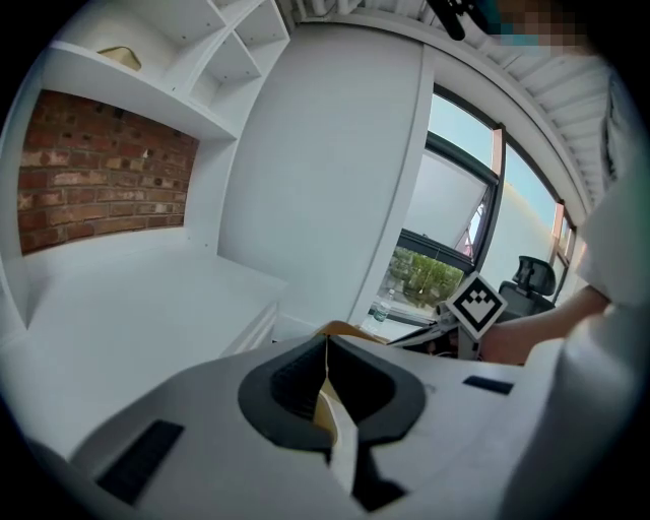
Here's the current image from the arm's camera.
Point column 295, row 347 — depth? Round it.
0.08 m.
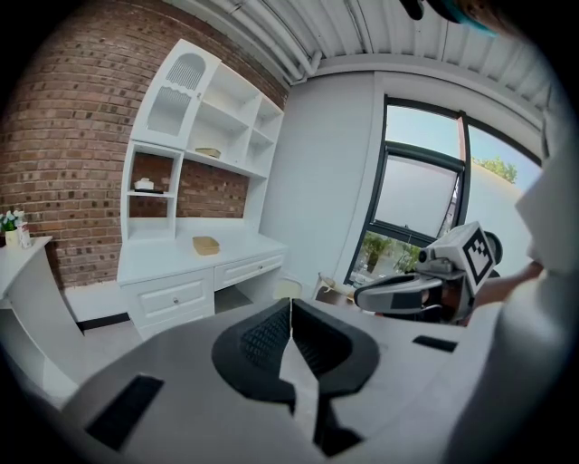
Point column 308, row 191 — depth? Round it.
1.33 m.
